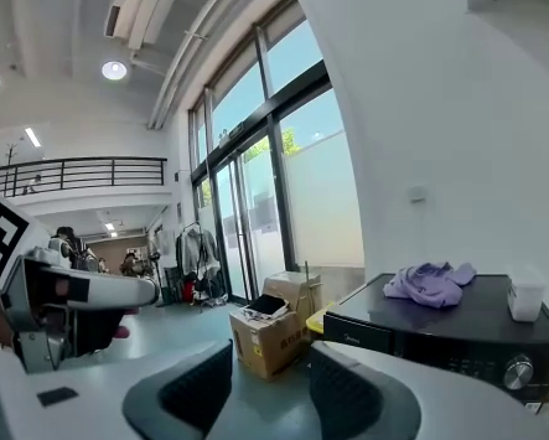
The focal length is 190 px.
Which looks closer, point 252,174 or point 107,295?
point 107,295

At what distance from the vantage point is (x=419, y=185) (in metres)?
0.921

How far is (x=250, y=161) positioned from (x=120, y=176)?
329.1cm

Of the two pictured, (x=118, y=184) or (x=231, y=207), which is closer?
(x=231, y=207)

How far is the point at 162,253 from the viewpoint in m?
4.127

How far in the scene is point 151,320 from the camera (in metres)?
2.387

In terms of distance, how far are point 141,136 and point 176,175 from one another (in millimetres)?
1549

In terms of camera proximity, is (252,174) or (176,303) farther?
(176,303)

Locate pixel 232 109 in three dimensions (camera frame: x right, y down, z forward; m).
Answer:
(-0.666, -1.798, 2.845)

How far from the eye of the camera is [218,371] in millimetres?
69

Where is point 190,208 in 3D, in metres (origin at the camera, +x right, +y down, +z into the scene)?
(-1.835, -0.278, 3.910)

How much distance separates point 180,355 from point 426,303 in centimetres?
55.7

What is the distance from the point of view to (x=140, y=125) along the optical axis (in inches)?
157.08

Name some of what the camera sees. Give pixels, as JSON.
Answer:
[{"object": "knob", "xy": [518, 372]}]

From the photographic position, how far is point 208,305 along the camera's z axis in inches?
112.78

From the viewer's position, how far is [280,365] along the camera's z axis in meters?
1.114

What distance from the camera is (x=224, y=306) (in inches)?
108.39

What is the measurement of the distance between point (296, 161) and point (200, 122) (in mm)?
2946
